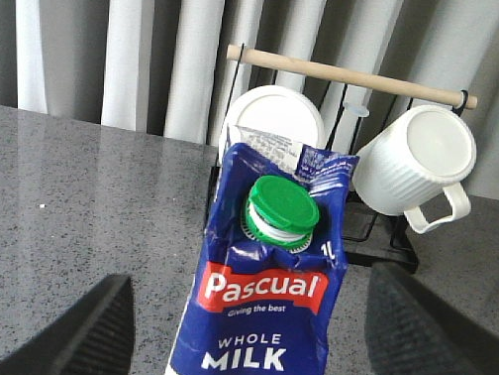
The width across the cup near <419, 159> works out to 11.6cm.
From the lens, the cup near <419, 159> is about 41.6cm away.
